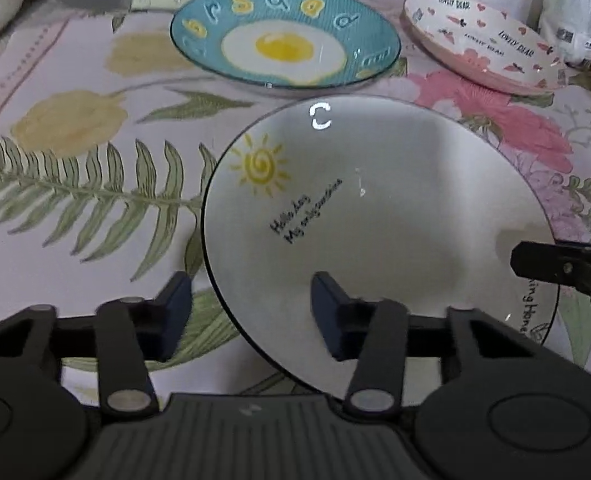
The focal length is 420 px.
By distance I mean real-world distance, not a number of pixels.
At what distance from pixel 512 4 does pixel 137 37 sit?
0.460 meters

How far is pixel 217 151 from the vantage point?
26.8 centimetres

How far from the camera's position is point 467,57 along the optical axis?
0.375 metres

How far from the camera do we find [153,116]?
0.922 feet

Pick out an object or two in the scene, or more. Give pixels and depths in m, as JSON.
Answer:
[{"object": "flowered cloth", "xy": [64, 174], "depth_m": 0.240}, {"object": "pink dish", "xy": [485, 43], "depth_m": 0.405}, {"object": "white plate", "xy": [382, 225], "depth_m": 0.247}, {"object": "bag", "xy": [573, 3], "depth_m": 0.361}, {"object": "blue plate", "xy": [284, 31], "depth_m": 0.357}]

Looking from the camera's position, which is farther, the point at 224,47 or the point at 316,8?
the point at 316,8

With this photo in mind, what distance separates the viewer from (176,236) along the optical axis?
22.7 centimetres

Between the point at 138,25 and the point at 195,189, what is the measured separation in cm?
22.3

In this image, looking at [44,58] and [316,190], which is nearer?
[316,190]

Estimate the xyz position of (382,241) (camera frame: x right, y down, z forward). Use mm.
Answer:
(52, 1, 242)

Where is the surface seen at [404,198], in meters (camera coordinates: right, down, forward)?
(0.070, -0.025, 0.257)

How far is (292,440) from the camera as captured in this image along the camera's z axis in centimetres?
5.6

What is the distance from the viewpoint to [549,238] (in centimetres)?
21.2

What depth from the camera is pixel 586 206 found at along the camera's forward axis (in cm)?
28.2

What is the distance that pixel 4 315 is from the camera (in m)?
0.181

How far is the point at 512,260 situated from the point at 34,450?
8.57 inches

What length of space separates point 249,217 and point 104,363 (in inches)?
6.07

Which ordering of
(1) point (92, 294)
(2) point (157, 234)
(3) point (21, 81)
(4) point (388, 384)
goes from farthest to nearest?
(3) point (21, 81)
(2) point (157, 234)
(1) point (92, 294)
(4) point (388, 384)
